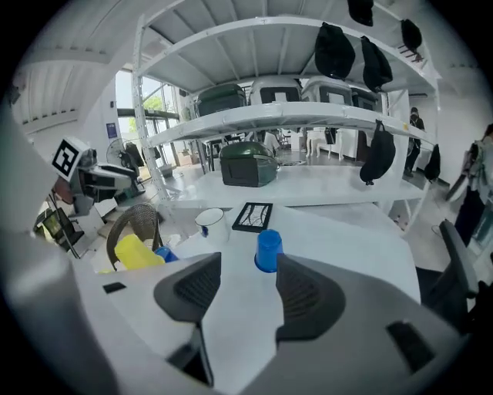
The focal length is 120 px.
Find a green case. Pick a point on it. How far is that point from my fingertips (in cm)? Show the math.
Where the fingertips would meet: pixel (242, 252), depth ≈ 10.7 cm
Green case: pixel (248, 164), depth ≈ 59.0 cm
Ahead = object depth - fingertip depth = 59.0 - 10.7 = 48.3 cm
Right of the fingertips ≈ 0.1 cm
Down from the fingertips ≈ -22.5 cm
Distance = sqrt(ahead^2 + right^2 + down^2) = sqrt(48.3^2 + 0.1^2 + (-22.5)^2) = 53.3 cm
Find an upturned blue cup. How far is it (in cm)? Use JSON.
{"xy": [269, 251], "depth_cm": 21.0}
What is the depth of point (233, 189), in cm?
66.2
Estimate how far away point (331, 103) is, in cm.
30.8
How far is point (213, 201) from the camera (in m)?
0.58
